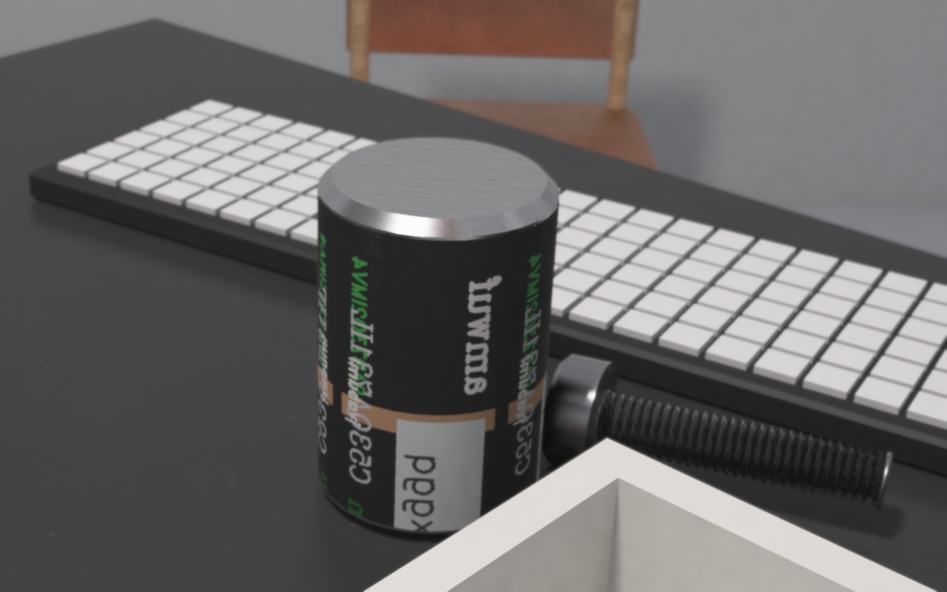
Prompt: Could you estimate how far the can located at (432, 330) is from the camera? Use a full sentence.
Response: In this image, the depth of the can located at (432, 330) is roughly 44 cm.

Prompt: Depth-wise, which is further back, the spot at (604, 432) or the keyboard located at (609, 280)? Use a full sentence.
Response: Looking at the spot at (604, 432) and the keyboard located at (609, 280), the one further back is the keyboard located at (609, 280).

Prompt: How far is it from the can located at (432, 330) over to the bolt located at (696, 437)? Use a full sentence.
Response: Between the can located at (432, 330) and the bolt located at (696, 437), the distance is 11 cm.

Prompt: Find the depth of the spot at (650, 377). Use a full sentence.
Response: The spot at (650, 377) appears at a camera distance of 57 cm.

